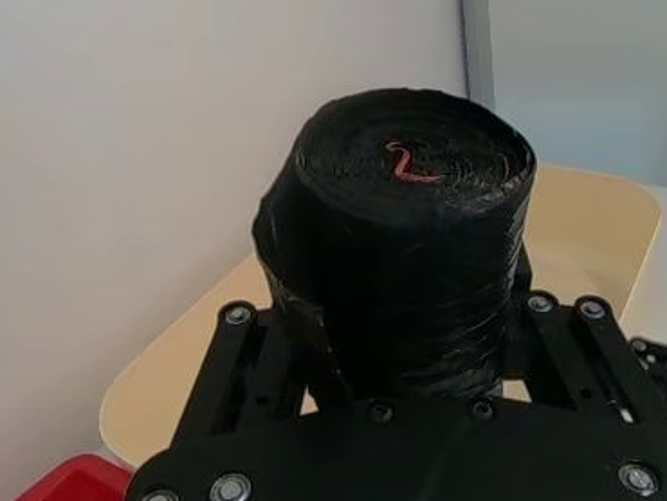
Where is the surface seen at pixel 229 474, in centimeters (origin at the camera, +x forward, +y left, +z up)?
(11.4, 1.6, -3.4)

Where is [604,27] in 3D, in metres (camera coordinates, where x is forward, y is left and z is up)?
(0.757, -0.305, 0.250)

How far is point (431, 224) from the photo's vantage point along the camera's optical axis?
12.1 centimetres

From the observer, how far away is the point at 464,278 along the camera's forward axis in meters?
0.13

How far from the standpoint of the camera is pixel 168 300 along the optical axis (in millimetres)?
537

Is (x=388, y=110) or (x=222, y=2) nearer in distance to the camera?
(x=388, y=110)

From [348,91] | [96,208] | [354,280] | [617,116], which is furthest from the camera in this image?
[617,116]

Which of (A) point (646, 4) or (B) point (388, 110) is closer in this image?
(B) point (388, 110)

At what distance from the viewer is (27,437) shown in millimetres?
469

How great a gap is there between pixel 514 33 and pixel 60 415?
0.62 meters

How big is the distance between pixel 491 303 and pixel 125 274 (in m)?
0.40

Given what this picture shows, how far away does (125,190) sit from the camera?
1.574 feet

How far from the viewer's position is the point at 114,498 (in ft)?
1.37

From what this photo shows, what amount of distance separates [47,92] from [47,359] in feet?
0.54

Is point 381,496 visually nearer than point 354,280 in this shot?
Yes

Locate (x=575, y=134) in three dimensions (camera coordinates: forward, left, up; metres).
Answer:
(0.838, -0.297, 0.142)

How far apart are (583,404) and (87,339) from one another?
409 millimetres

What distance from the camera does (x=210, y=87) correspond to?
0.52m

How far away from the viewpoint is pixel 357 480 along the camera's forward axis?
0.362 ft

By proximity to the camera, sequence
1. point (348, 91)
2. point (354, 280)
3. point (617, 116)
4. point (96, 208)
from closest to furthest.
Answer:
1. point (354, 280)
2. point (96, 208)
3. point (348, 91)
4. point (617, 116)

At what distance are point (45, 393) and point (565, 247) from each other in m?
0.47

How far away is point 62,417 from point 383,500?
0.43 meters

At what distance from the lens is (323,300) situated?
139 millimetres
